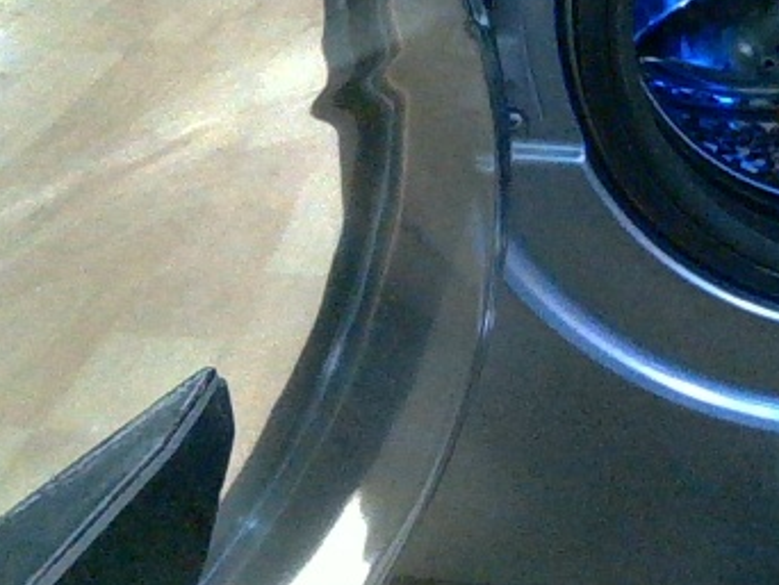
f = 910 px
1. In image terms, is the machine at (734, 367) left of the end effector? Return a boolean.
false
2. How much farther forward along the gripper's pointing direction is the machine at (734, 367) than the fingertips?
335 millimeters from the fingertips.
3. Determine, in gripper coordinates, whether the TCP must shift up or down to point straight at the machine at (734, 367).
You'd move down.
